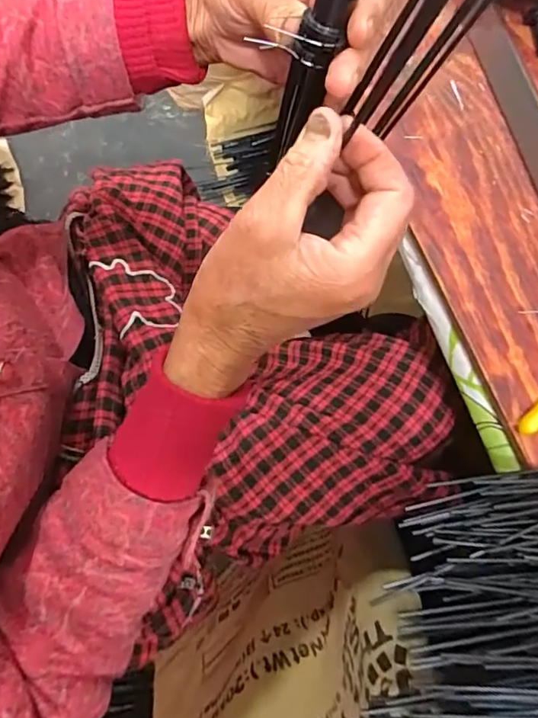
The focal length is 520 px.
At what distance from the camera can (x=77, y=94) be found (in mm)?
326

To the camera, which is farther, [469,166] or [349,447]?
[349,447]

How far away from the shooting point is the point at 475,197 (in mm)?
369

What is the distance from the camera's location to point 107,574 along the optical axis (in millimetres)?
275

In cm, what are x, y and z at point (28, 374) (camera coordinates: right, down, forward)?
(-13.6, 0.5, 30.8)

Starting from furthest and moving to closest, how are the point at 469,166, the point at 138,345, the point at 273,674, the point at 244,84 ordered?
the point at 244,84 > the point at 273,674 > the point at 138,345 > the point at 469,166

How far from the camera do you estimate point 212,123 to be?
3.810 feet

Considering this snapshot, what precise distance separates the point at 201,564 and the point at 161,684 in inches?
23.81

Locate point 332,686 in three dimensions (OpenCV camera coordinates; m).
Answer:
(0.077, 0.373, 0.689)

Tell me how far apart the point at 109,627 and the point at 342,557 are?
51.1 cm

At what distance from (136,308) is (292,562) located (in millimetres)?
563

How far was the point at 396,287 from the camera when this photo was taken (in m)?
1.121

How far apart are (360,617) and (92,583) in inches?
15.74

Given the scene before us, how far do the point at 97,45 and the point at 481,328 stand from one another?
0.314 metres

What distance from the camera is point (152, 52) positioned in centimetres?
29.9

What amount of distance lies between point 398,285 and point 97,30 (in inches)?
35.97

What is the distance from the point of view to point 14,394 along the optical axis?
0.300 m

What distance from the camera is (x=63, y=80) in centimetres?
31.6

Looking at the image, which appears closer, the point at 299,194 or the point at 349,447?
the point at 299,194

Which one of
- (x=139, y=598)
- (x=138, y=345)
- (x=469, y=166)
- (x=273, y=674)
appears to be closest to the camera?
(x=139, y=598)

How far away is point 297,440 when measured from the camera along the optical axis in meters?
0.438

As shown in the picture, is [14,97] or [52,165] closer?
[14,97]

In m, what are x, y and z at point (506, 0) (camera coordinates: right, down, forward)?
(0.197, -0.297, 0.380)
